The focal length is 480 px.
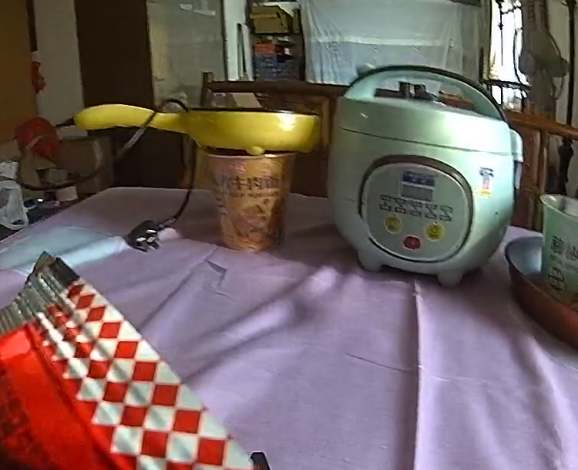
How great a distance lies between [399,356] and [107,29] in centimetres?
232.8

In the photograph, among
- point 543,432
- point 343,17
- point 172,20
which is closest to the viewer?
point 543,432

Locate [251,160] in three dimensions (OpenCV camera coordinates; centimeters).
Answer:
(-3.7, -7.9, 50.1)

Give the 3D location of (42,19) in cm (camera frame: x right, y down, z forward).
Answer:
(-122.0, -125.5, 215.5)

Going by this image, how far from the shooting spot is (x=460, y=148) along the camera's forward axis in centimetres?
42.5

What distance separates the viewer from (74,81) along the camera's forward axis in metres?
2.248

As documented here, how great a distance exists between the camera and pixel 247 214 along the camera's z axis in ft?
1.737

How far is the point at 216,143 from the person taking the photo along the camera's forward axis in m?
0.503

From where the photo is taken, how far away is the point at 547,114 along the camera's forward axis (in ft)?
7.774

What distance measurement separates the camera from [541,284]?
17.41 inches

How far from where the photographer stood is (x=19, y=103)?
7.057ft

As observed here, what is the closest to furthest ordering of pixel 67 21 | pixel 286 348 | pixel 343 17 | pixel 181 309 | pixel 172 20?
pixel 286 348, pixel 181 309, pixel 67 21, pixel 172 20, pixel 343 17

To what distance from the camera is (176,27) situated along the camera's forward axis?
2.485 metres

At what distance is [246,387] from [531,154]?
1.105 metres

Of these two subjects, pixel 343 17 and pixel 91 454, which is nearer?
pixel 91 454

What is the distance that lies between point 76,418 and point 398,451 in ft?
0.791

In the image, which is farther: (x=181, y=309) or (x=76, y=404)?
(x=181, y=309)

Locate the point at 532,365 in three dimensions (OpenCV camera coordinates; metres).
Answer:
(0.208, 0.093, 0.350)

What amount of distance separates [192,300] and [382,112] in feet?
0.835

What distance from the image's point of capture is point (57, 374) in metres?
0.060

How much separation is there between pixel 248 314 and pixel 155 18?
223.2cm

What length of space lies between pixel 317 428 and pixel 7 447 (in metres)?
0.240

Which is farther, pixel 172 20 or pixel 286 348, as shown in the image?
pixel 172 20
